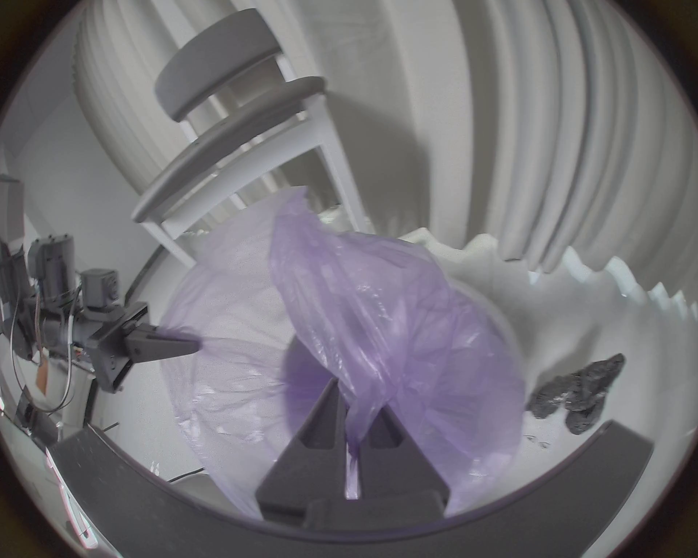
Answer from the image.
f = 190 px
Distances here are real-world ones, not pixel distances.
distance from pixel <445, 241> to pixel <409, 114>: 309 mm
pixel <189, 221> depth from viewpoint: 248 mm
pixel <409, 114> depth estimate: 288 mm
